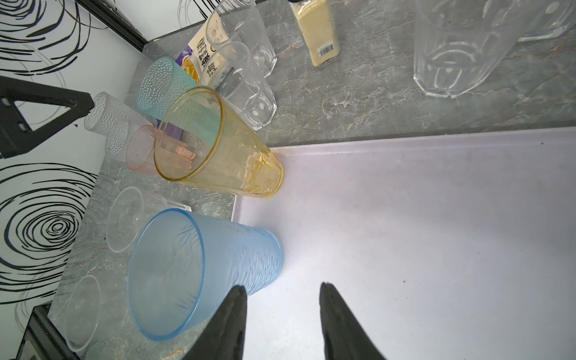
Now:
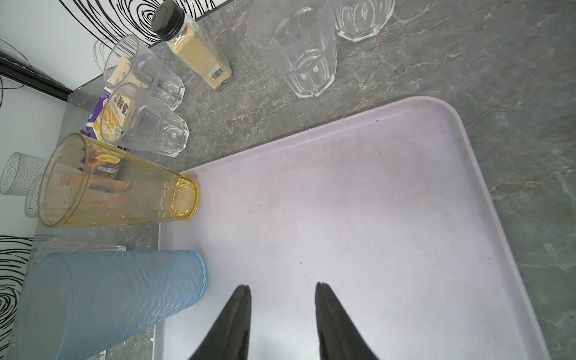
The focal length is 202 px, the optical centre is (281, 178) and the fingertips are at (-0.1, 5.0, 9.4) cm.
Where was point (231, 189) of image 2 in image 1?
[322, 179]
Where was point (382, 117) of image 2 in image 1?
[550, 141]
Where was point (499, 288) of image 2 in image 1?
out of view
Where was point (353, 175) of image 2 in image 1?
[493, 200]
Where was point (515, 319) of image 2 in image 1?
out of view
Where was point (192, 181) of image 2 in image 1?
[278, 160]
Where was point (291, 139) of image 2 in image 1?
[411, 141]
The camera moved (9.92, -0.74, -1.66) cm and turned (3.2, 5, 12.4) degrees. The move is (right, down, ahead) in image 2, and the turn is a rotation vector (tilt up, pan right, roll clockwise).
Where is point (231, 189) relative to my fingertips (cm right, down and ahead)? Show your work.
Same point in image 1: (322, 179)
Lens distortion: small
Corrected for the turn = (322, 179) rotated by (-3.2, -5, -12.4) degrees = (305, 183)
Parallax in x = 305 - 231 = 74 px
Pixels from centre = 305 - 281 = 24 px
Depth = (focal length × move right - pixels from centre × move ahead) / parallax = (202 × 9.92 - 24 × (-1.66)) / 74 = (2003.84 - (-39.84)) / 74 = 2043.68 / 74 = 27.6 cm
Right of the camera = (x - centre x) × depth / focal length = (231 - 281) × 27.6 / 202 = -6.8 cm
Down from the camera = (y - centre y) × depth / focal length = (189 - 178) × 27.6 / 202 = 1.5 cm
From the fingertips = (right, down, depth) - fingertips = (-6.8, 1.5, 27.6) - (-0.1, 5.0, 9.4) = (-6.7, -3.5, 18.2) cm
If I closed now, would that point be between the fingertips? no
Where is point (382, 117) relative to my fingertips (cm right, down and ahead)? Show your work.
Same point in image 1: (550, 141)
Lens distortion: small
Corrected for the turn = (550, 141) rotated by (-3.2, -5, -12.4) degrees = (492, 107)
Parallax in x = 492 - 382 = 110 px
Pixels from centre = 492 - 281 = 211 px
Depth = (focal length × move right - pixels from centre × move ahead) / parallax = (202 × 9.92 - 211 × (-1.66)) / 110 = (2003.84 - (-350.26)) / 110 = 2354.1 / 110 = 21.4 cm
Right of the camera ≈ 10.7 cm
Down from the camera ≈ -6.1 cm
From the fingertips = (right, down, depth) - fingertips = (10.7, -6.1, 21.4) - (-0.1, 5.0, 9.4) = (10.8, -11.1, 12.0) cm
If I closed now, would that point be between the fingertips? no
